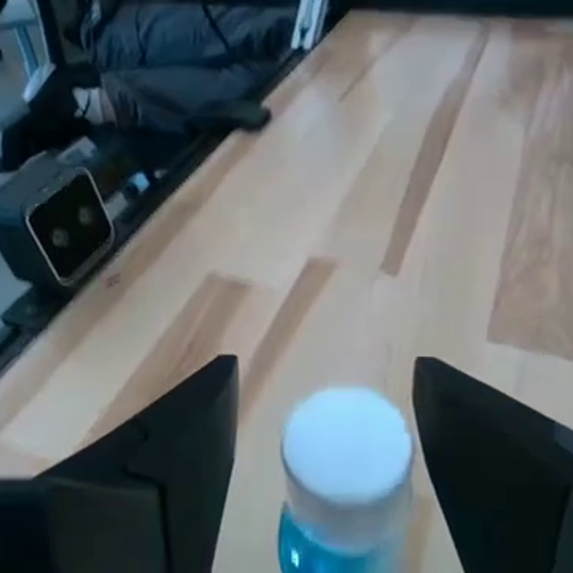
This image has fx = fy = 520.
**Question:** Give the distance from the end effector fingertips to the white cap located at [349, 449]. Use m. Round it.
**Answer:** 0.03 meters

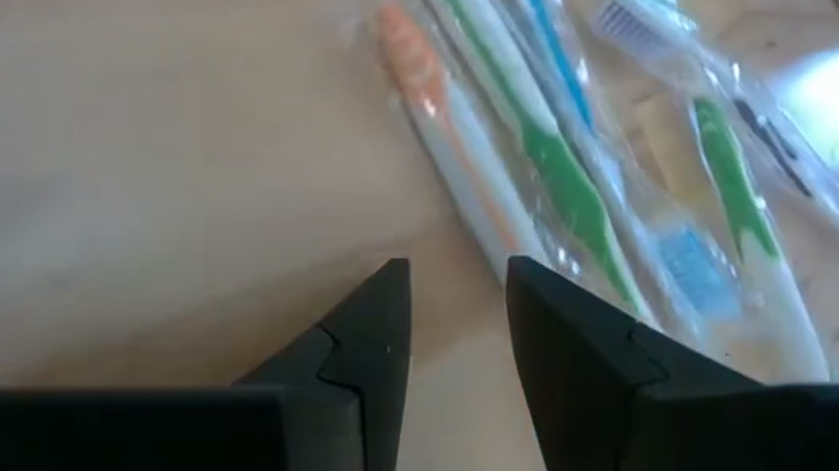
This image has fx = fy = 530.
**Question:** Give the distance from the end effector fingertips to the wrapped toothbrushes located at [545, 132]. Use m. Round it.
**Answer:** 0.06 meters

